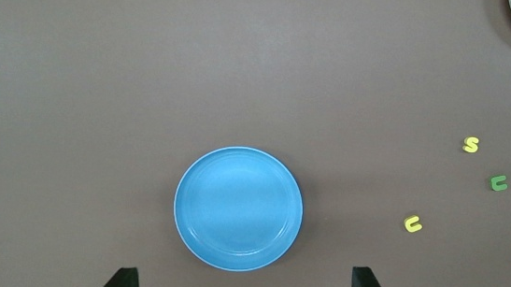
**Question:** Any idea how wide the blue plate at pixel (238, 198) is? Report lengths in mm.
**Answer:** I'd estimate 197 millimeters.

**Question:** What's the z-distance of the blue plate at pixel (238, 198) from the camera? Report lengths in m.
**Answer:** Somewhere near 0.574 meters.

